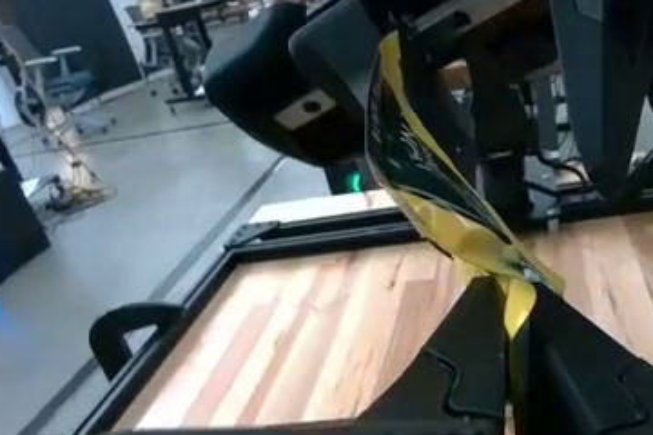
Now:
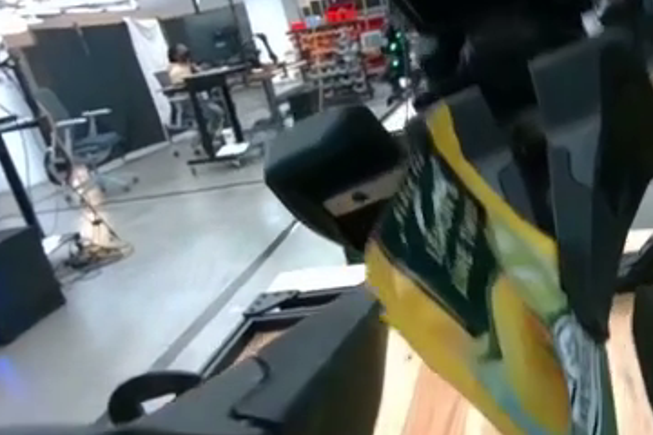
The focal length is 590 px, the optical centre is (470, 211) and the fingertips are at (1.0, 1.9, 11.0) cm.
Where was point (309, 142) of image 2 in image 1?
[243, 48]
